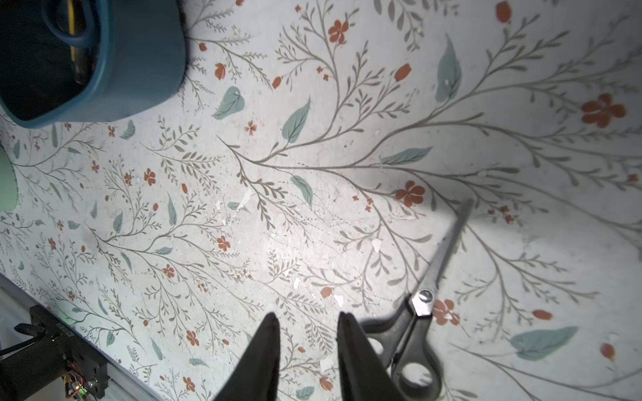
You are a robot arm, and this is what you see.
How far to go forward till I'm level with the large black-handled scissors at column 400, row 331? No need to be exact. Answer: 4 cm
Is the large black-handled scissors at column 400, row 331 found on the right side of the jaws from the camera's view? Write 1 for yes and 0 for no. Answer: 1
